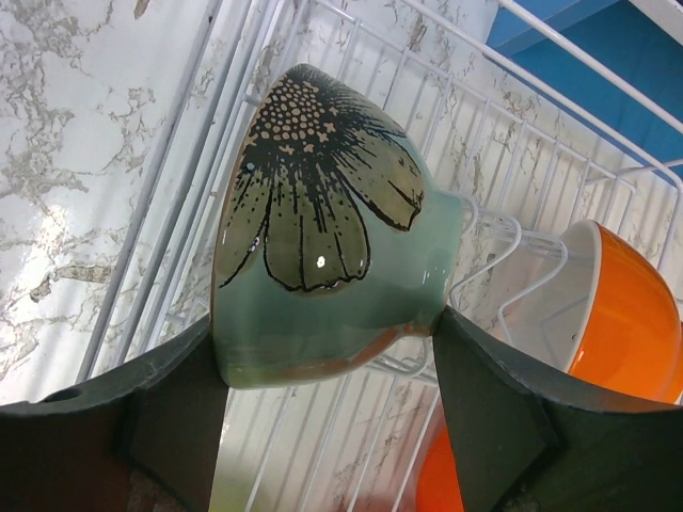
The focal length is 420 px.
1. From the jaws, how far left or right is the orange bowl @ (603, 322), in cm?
right 10.5 centimeters
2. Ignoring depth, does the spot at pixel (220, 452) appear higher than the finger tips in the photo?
no
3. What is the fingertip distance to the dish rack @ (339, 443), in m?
0.143 meters
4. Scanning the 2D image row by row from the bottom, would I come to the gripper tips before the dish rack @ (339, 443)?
no
